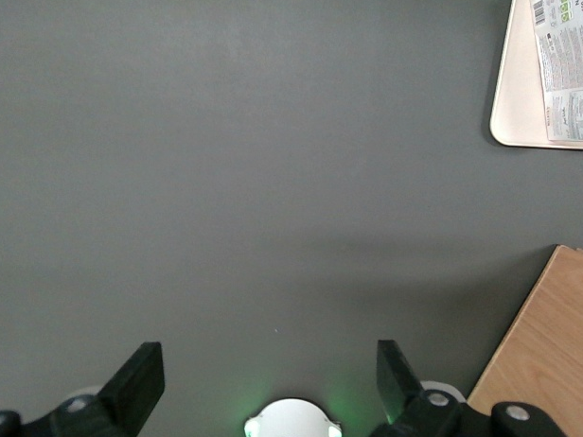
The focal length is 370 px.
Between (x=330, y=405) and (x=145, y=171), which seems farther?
(x=330, y=405)

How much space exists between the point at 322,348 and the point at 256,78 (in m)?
0.479

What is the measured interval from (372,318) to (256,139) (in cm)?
37.0

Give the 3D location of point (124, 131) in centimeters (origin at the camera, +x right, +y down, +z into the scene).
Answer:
(-26.9, -13.9, 59.3)

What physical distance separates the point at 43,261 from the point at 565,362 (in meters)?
0.853

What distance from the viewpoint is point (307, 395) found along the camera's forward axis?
0.701 meters

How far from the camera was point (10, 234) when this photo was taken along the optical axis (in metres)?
0.649

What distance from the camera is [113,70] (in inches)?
22.45

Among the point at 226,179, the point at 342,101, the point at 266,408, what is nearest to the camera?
the point at 342,101

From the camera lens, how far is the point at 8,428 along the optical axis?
0.311 ft

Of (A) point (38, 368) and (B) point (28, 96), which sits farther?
(A) point (38, 368)

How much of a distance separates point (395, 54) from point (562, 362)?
50.2 cm

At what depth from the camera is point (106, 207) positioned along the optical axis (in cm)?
62.7

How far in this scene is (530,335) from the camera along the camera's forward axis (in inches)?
22.92

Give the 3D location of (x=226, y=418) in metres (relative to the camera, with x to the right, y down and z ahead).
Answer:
(-0.130, 0.401, 0.724)

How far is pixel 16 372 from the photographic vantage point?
0.722m

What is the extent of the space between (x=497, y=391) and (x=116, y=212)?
71.3 cm

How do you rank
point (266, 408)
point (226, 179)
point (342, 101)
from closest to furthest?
point (342, 101), point (226, 179), point (266, 408)

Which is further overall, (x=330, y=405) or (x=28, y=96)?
(x=330, y=405)

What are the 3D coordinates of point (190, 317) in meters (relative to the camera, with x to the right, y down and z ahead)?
(-0.185, 0.182, 0.671)

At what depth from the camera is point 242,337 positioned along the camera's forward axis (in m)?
0.676

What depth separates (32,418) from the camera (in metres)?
0.750

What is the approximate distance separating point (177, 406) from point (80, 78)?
0.620 meters
